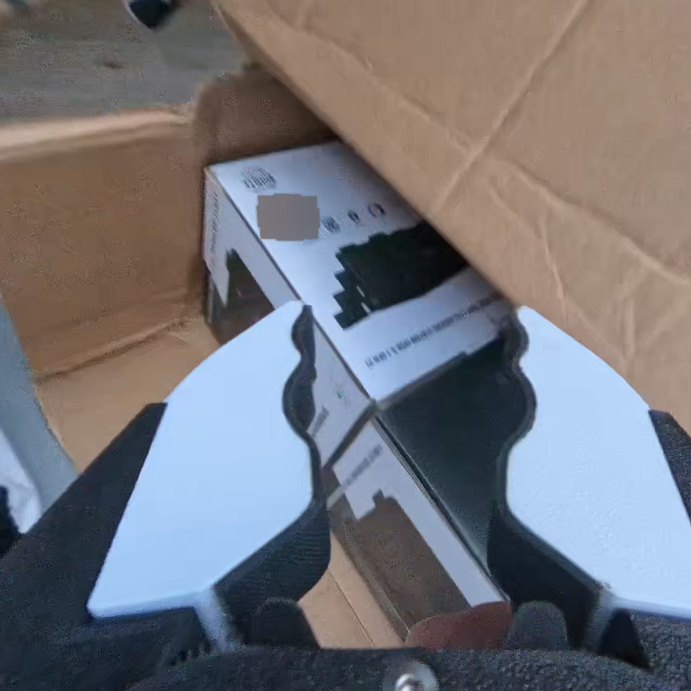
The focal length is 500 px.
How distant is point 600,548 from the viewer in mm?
62

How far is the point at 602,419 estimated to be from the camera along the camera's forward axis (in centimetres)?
8.3

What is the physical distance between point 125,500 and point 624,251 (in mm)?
189

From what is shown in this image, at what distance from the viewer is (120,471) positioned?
0.082m

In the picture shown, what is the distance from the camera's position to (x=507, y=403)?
390mm

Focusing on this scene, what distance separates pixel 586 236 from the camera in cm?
19.4

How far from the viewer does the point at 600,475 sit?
7.2 cm

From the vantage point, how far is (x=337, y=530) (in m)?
0.535

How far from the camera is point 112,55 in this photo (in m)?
2.159

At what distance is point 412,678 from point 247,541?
0.092 ft

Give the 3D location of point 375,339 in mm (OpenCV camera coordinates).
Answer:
(28, -4, 392)

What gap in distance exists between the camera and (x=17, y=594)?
2.61 inches

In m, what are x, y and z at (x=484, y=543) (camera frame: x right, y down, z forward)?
(0.098, 0.137, 0.328)

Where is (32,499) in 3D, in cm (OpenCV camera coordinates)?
(-28.1, 14.3, 50.7)
